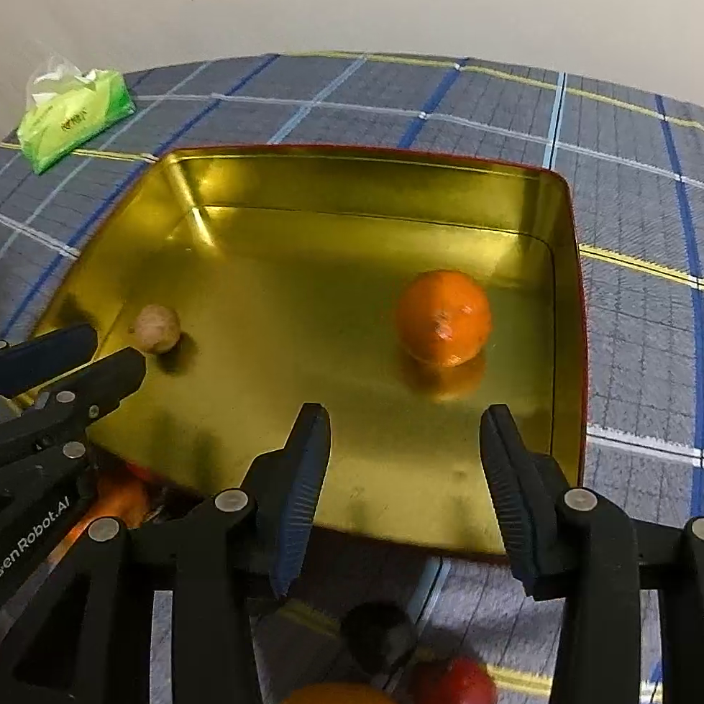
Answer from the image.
Am I right that the orange near column 444, row 309 is wider than 70 millimeters?
nope
Work out how far the small brown fruit near column 156, row 331 is from the camera's viewpoint. (in mm) No need to be exact.
190 millimeters
Find the real distance, not the image one, between the small brown fruit near column 156, row 331 and the orange near column 444, row 309. (in mm) No need to be exact.
137 millimeters
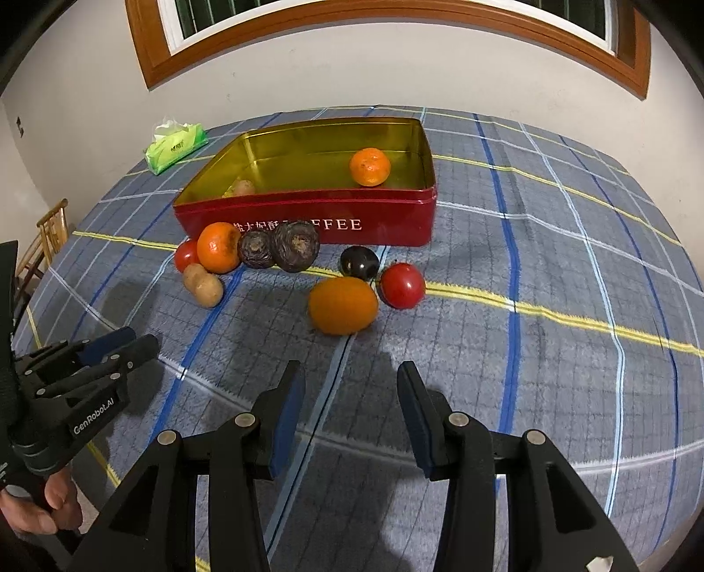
Am I right that the yellow-orange fruit near column 343, row 304 is wider than 20 millimeters?
yep
Work out how far the small dark fruit near column 294, row 241 is from the camera's viewpoint. (in mm) No need to be exact.
187 millimeters
Find the real distance, not the image one, between the orange near column 370, row 167 and the yellow-orange fruit near column 343, row 304. (in mm) No need to be exact.
157 millimeters
